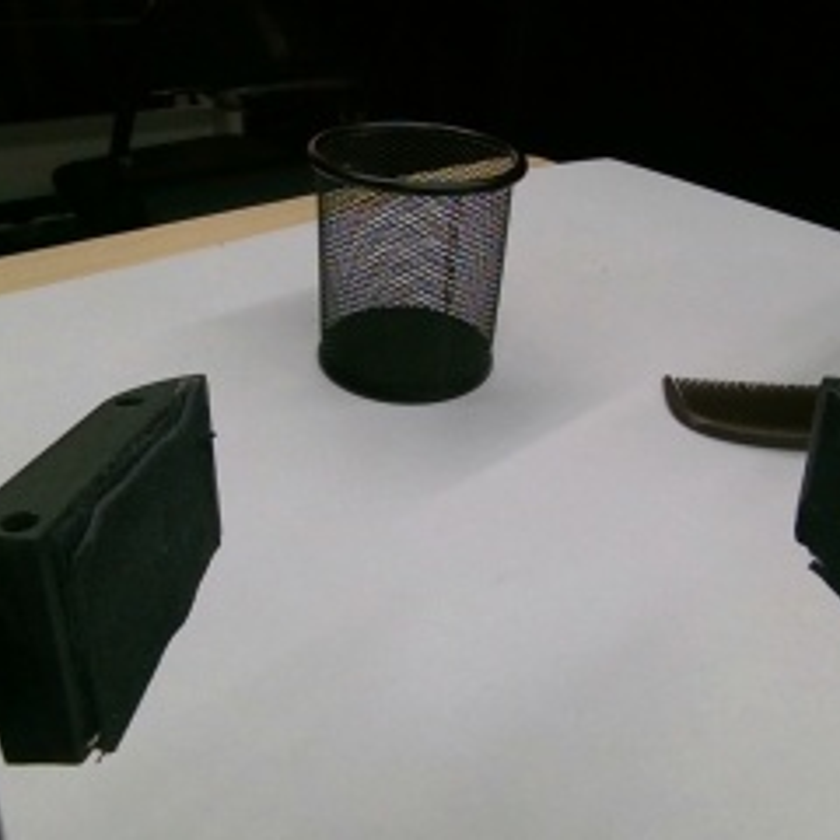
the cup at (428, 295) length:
127 mm
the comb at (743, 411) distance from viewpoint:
338 mm
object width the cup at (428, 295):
76 mm
